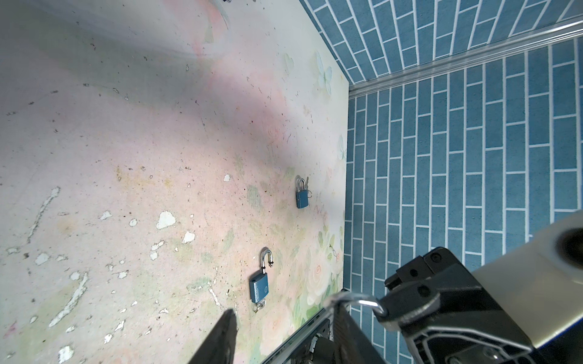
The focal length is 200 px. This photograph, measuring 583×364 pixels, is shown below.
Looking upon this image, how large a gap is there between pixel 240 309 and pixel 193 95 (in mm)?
302

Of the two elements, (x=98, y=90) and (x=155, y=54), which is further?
(x=155, y=54)

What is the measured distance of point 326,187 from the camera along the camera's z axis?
60.7 cm

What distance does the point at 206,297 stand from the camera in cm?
28.0

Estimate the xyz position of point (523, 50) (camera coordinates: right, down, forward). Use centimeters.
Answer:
(63.8, -37.0, 54.8)

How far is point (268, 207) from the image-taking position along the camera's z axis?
0.39m

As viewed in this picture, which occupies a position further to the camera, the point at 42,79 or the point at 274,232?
the point at 274,232

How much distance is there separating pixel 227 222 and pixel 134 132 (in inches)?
6.04

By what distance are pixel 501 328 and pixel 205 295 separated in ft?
0.94

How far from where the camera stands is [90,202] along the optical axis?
183 millimetres

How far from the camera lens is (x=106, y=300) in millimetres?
192

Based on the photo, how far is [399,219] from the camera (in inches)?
27.76

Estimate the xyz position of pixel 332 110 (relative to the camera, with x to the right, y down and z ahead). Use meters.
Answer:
(0.148, -0.252, 0.626)

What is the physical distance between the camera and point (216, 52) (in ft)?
0.94

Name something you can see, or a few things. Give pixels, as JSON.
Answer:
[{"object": "key ring", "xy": [363, 299]}]

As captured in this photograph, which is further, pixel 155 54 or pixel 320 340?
pixel 320 340

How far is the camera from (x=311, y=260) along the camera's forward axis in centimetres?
53.0

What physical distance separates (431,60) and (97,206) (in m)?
0.88
